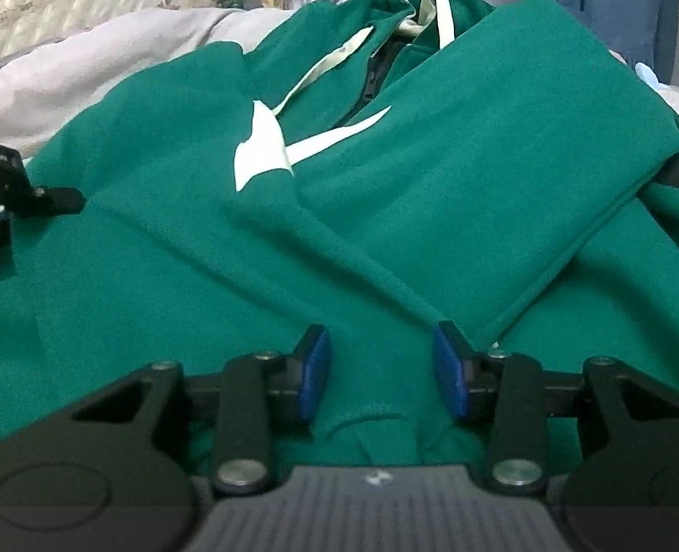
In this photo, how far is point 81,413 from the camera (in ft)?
0.234

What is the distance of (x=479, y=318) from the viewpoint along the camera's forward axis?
0.142 m

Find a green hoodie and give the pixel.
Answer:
(436,188)

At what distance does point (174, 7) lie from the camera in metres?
1.019

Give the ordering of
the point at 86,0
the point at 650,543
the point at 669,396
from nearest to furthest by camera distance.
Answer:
the point at 650,543, the point at 669,396, the point at 86,0

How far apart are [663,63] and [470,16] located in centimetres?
135.3

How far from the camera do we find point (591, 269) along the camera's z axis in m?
0.152

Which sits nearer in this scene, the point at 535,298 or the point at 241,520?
the point at 241,520

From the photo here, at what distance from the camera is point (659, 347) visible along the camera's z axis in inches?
5.05

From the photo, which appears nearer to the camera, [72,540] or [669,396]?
[72,540]

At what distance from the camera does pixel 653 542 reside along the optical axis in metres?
0.039

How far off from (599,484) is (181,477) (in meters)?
0.054

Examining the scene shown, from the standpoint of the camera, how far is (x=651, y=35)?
3.176ft

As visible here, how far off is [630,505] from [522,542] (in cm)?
1.5

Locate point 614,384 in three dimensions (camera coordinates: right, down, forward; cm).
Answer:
(5.1, 2.2, 7.6)

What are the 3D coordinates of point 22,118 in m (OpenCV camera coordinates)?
(-0.375, -0.168, 0.435)

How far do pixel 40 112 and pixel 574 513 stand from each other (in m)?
0.592

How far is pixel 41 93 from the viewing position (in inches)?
17.45
